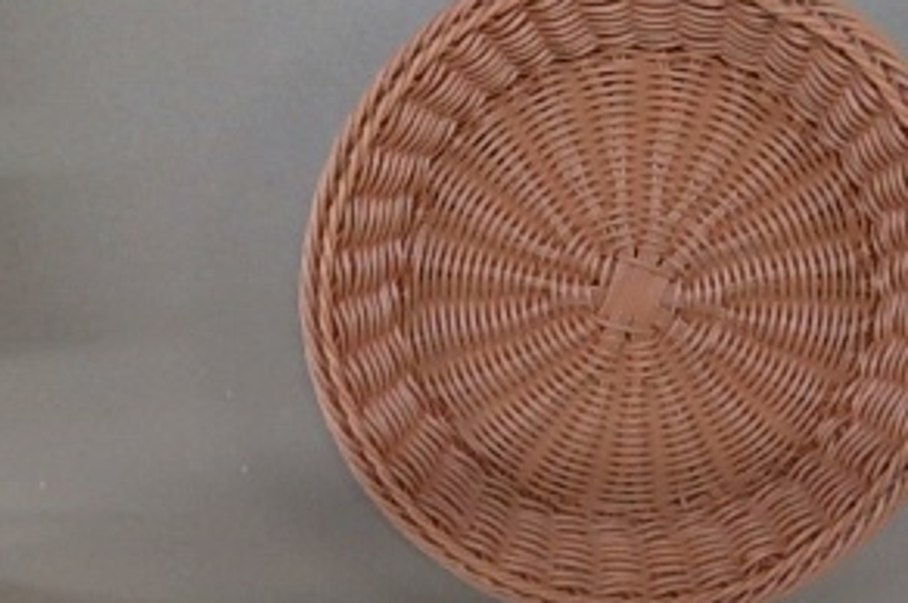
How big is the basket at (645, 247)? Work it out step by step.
Actual size: about 29.1 cm
Opposite edges: (400, 527), (884, 44)
Size in the image = sqrt((884 - 400)^2 + (527 - 44)^2) = 684 px
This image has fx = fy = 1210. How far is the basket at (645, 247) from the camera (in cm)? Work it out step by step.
Depth = focal length * actual size / size in the image = 1210 * 29.1 / 684 = 51.5 cm
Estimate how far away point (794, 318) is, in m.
0.562
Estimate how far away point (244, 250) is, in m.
0.575
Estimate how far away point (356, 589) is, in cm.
61.3
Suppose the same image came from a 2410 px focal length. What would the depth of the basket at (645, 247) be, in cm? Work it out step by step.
Depth = focal length * actual size / size in the image = 2410 * 29.1 / 684 = 102.5 cm
